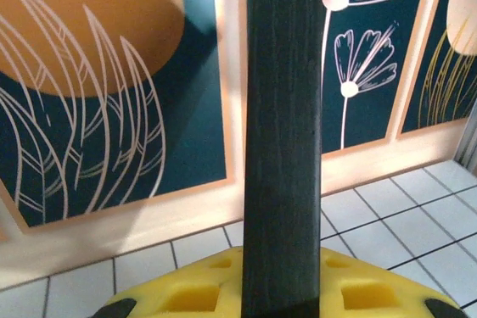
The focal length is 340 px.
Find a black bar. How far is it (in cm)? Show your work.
Position in the image: (280, 296)
Edge pixels: (247, 138), (320, 139)
Size in pixels = sqrt((320 - 247)^2 + (139 - 138)^2) = 73 px
Real size ≈ 1.5 cm
Depth = focal length * real size / size in pixels = 340 * 1.5 / 73 = 7.0 cm
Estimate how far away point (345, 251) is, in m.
0.610
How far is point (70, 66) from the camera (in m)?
0.405
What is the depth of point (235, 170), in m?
0.596
